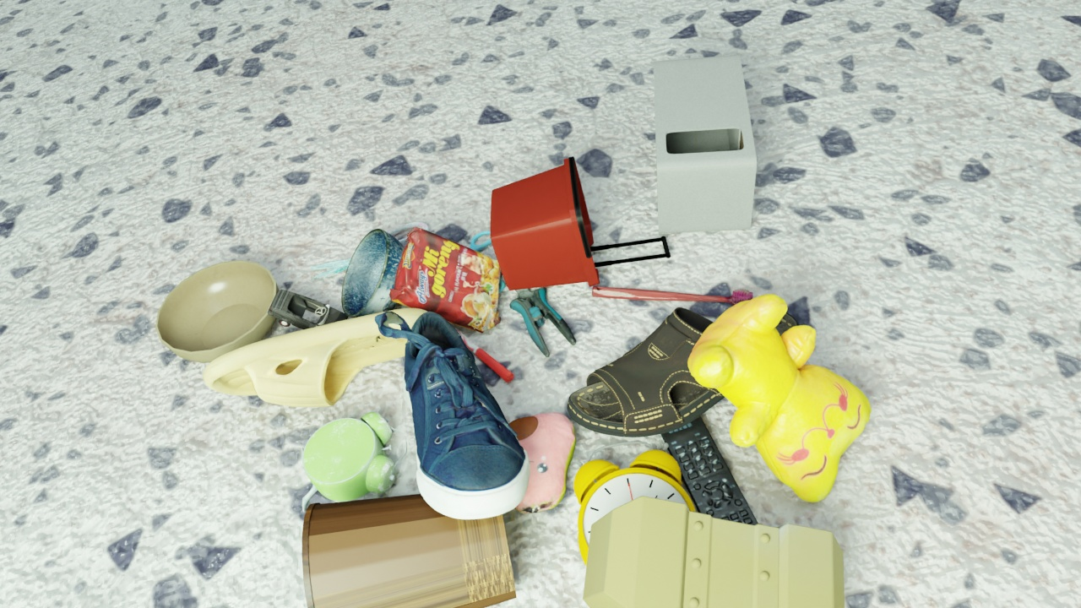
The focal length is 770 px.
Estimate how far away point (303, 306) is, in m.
0.929
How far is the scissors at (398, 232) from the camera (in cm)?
104.9
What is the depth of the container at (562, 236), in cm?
94.4
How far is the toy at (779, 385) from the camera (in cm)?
73.6
